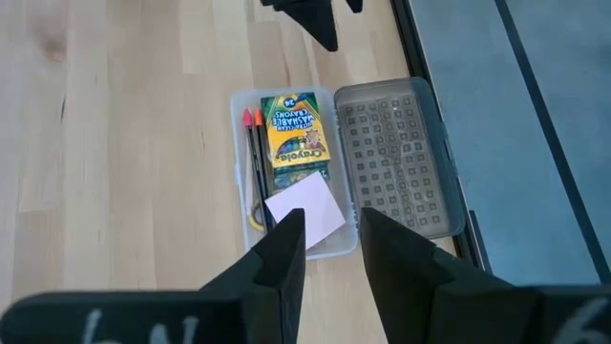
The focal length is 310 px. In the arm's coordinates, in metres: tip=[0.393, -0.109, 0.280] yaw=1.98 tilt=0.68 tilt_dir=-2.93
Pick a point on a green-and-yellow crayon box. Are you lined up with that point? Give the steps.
Green-and-yellow crayon box: at (296, 133)
Going straight down, the gripper lands at: (277, 255)
Offset right in the picture ≈ 0.015 m
Offset up in the picture ≈ 0.146 m
Picture right, in the arm's axes = (cos(yaw), sin(yaw)) = (cos(1.98), sin(1.98)) = (-0.398, 0.917)
Picture up, in the arm's axes = (-sin(yaw), cos(yaw)) = (-0.917, -0.398)
Move = offset right · picture right + offset up · picture up = 0.015 · (-0.398, 0.917) + 0.146 · (-0.917, -0.398) = (-0.140, -0.044) m
New position = tip + move = (0.393, -0.109) + (-0.140, -0.044) = (0.253, -0.153) m
Length of the move = √((-0.140)² + (-0.044)²) = 0.147 m
Lined up (within 0.02 m)? 0.147 ≥ 0.02, so no
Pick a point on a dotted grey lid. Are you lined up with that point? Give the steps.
Dotted grey lid: at (402, 171)
Going straight down, the gripper lands at: (277, 255)
Offset right in the picture ≈ 0.168 m
Offset up in the picture ≈ 0.114 m
Picture right, in the arm's axes = (cos(yaw), sin(yaw)) = (cos(1.98), sin(1.98)) = (-0.398, 0.917)
Picture up, in the arm's axes = (-sin(yaw), cos(yaw)) = (-0.917, -0.398)
Move = offset right · picture right + offset up · picture up = 0.168 · (-0.398, 0.917) + 0.114 · (-0.917, -0.398) = (-0.171, 0.109) m
New position = tip + move = (0.393, -0.109) + (-0.171, 0.109) = (0.222, 0.000) m
Length of the move = √((-0.171)² + 0.109²) = 0.203 m
Lined up (within 0.02 m)? 0.203 ≥ 0.02, so no
